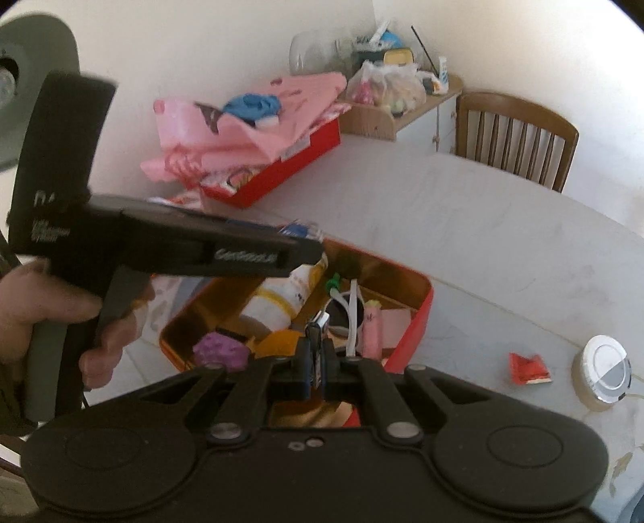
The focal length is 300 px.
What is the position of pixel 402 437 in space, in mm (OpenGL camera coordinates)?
(18, -34, -54)

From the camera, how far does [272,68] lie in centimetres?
61.8

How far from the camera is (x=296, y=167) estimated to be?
1.737ft

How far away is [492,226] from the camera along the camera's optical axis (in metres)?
0.360

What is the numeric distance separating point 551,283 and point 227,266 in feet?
1.167

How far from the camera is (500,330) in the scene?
0.259 m

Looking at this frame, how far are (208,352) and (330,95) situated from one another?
45.6cm

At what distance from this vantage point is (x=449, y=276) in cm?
31.8

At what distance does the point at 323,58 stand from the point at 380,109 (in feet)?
0.861

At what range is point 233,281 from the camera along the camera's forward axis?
0.303 metres

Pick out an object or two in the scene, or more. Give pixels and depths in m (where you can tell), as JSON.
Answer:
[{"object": "small metal nail clipper", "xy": [320, 322], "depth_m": 0.149}, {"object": "red tin box", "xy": [419, 318], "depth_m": 0.220}, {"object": "yellow-and-white bottle", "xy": [283, 300], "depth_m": 0.273}, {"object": "red packet", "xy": [527, 367], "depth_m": 0.208}, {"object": "silver lid", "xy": [604, 368]}]

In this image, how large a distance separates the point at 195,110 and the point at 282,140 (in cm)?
14.1

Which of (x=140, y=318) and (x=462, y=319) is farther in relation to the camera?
(x=462, y=319)

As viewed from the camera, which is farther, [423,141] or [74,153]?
[423,141]

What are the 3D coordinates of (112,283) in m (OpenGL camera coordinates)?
(-0.102, -0.004, -0.124)

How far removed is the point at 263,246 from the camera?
0.138 m

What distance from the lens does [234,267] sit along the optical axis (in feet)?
0.427

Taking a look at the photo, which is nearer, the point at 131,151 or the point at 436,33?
the point at 131,151
